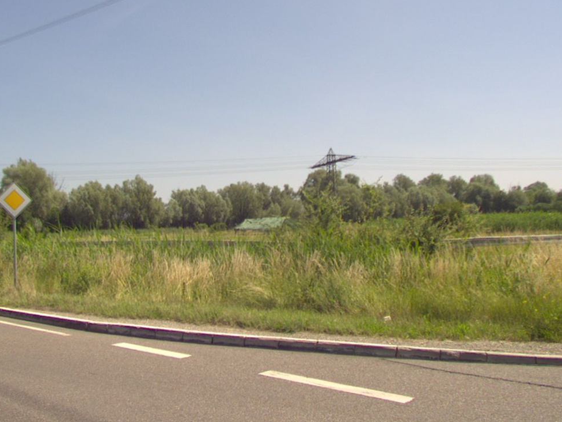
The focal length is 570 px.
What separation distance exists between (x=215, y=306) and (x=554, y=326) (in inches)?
220

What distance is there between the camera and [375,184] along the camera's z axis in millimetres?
20729

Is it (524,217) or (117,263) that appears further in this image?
(524,217)

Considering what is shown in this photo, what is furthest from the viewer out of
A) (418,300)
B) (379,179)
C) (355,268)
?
(379,179)

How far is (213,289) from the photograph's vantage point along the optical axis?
11.4m

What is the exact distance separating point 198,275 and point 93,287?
2655 mm

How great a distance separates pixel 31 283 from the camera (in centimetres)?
1434

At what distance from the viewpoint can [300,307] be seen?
1026 centimetres

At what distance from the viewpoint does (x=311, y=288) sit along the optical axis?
10198 millimetres

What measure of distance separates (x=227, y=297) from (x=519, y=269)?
17.7 ft

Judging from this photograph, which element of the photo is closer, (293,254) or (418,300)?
(418,300)

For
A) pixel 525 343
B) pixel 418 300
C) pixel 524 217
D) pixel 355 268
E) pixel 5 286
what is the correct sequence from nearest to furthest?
pixel 525 343 → pixel 418 300 → pixel 355 268 → pixel 5 286 → pixel 524 217

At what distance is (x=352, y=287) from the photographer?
32.3ft

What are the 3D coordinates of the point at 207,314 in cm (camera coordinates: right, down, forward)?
(-119, 162, 916)

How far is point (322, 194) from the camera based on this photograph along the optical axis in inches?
799

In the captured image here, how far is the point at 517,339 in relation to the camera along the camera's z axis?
795cm

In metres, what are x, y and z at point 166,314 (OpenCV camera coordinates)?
(-1.92, 1.69, 9.44)

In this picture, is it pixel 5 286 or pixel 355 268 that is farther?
pixel 5 286

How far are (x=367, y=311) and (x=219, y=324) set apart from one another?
96.7 inches

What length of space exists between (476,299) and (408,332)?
139 centimetres

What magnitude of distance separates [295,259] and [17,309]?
596cm

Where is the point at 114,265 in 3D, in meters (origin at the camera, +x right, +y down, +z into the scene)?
(-4.00, 1.26, 13.36)

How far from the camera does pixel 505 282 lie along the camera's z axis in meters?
10.6
